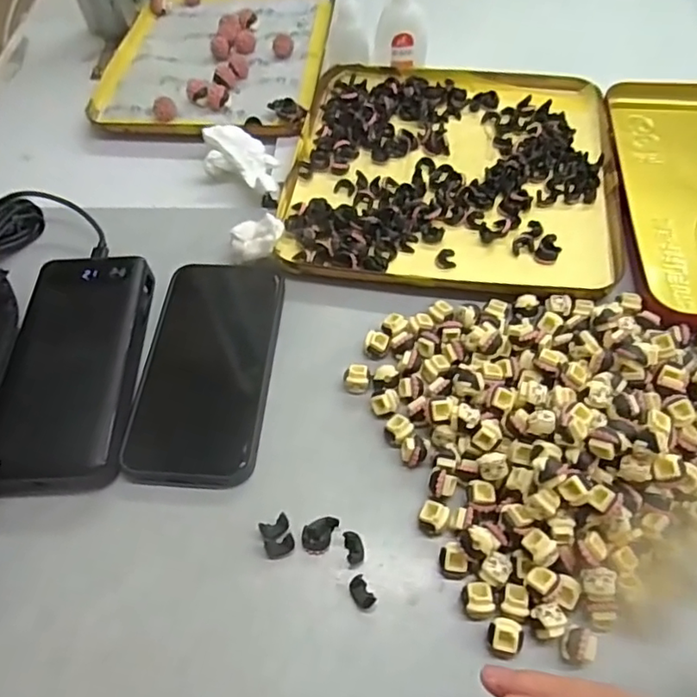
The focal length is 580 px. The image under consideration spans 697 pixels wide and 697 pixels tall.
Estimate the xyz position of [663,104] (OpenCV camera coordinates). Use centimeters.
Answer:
(26.7, -20.6, 49.2)

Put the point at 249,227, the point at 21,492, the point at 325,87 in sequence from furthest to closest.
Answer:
the point at 325,87 > the point at 249,227 > the point at 21,492

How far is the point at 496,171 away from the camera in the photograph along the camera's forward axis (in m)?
0.450

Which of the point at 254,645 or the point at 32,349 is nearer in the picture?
the point at 254,645

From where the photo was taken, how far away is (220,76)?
0.537 metres

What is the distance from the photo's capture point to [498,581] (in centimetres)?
28.6

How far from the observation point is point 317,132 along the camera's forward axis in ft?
1.591

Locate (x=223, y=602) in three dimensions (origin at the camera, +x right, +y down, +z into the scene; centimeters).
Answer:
(-6.5, 13.2, 30.1)

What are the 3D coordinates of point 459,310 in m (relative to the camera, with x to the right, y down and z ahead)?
(0.072, -0.025, 0.378)

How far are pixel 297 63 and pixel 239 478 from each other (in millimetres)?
412

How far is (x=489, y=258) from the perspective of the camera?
412mm

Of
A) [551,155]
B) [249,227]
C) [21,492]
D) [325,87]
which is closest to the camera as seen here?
[21,492]

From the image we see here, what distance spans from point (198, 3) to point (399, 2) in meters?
0.259

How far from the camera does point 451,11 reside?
2.786 ft

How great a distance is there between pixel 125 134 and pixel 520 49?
0.608 m

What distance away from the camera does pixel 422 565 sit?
30.5cm

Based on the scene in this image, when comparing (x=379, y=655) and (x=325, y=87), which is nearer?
(x=379, y=655)

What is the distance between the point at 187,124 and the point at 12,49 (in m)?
0.264

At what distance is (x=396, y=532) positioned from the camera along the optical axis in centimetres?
31.4

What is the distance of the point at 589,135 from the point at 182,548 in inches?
17.05

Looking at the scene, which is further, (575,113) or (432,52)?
(432,52)

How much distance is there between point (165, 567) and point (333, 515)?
9.4 centimetres

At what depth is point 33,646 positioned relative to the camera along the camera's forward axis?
11.50 inches
